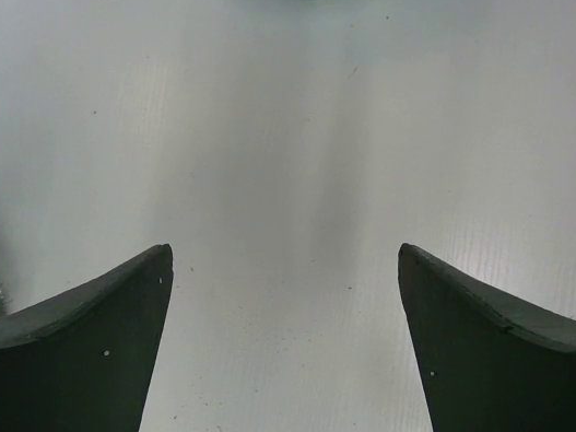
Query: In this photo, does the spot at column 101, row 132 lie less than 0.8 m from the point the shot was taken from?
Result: yes
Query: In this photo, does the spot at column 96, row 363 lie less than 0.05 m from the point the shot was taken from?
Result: no
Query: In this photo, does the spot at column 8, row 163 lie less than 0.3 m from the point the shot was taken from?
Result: no
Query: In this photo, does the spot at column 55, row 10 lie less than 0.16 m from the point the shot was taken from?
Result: no
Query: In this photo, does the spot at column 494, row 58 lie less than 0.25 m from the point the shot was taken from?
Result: no
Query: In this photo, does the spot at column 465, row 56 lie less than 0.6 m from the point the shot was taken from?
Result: yes
